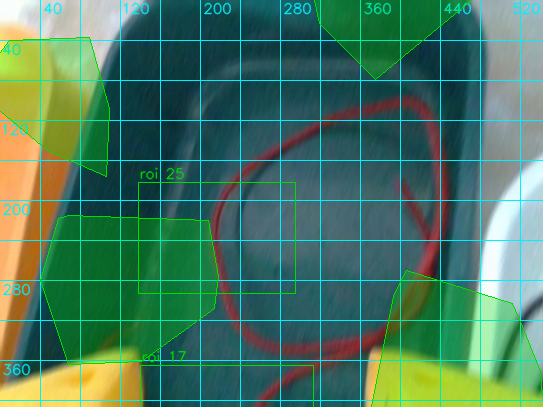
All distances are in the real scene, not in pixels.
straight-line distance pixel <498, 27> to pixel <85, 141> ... 201 millimetres
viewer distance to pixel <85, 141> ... 229 millimetres
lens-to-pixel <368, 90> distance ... 259 millimetres
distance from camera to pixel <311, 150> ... 261 millimetres
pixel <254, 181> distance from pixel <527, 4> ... 156 millimetres
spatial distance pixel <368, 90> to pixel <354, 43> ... 24 millimetres
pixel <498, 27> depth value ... 252 millimetres
